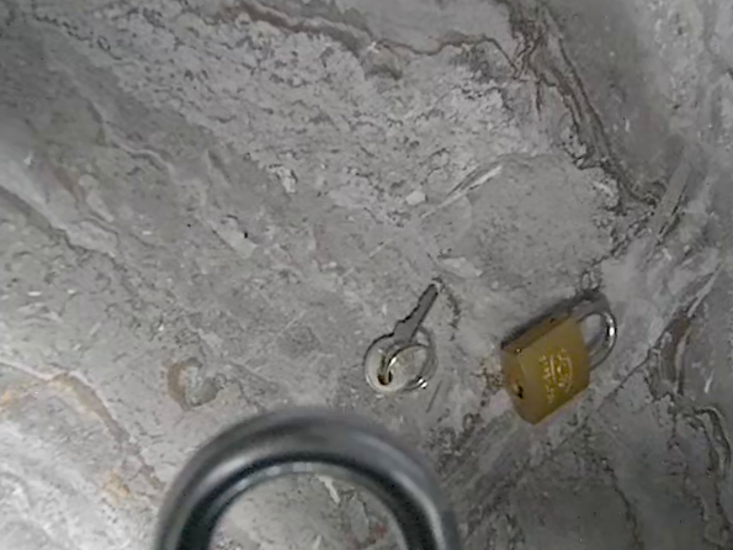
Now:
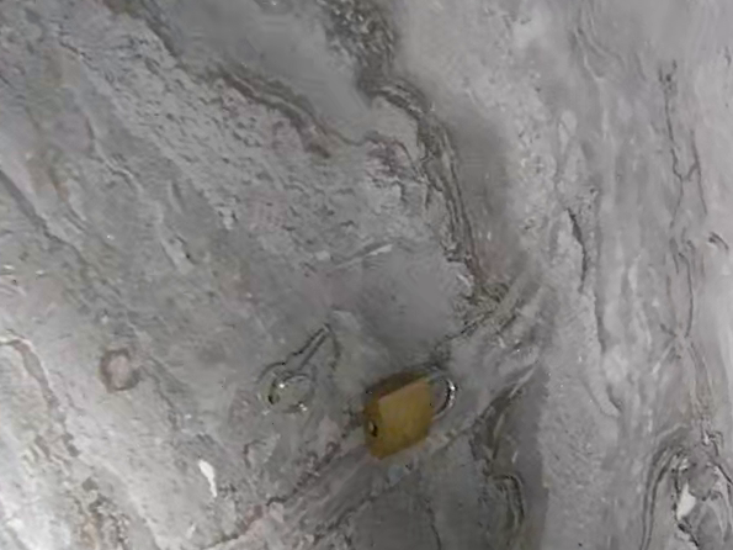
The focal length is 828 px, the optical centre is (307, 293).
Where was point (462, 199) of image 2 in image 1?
[584, 89]
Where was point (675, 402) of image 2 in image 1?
out of view
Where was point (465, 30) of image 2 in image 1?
out of view
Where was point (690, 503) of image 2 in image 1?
out of view
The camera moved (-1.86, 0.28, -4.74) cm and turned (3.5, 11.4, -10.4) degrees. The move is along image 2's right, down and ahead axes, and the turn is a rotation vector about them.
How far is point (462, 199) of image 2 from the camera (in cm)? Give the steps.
Same point in image 1: (584, 89)
Lens distortion: small, but non-square pixels can throw off triangulation
Depth by eye ≈ 31.3 cm
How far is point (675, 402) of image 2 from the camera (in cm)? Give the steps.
Same point in image 1: out of view, so can't triangulate
Depth by eye ≈ 44.5 cm
